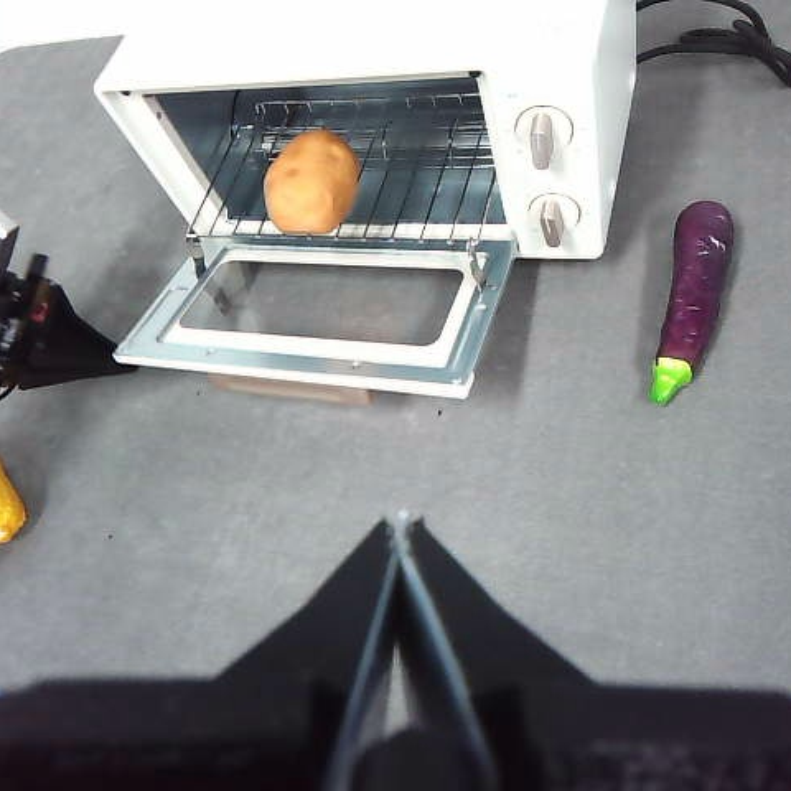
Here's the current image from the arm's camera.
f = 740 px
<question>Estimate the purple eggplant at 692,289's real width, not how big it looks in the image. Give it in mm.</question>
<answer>The purple eggplant at 692,289: about 38 mm.</answer>
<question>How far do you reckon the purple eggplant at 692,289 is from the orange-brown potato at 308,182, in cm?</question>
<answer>approx 28.3 cm</answer>
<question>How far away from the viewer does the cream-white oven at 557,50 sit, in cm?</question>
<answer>Somewhere near 43.2 cm.</answer>
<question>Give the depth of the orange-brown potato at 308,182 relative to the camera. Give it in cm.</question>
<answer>Maybe 52.9 cm.</answer>
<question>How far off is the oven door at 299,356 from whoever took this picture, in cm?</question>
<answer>Roughly 56.5 cm from the viewpoint.</answer>
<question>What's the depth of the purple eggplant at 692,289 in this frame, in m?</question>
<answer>0.529 m from the camera.</answer>
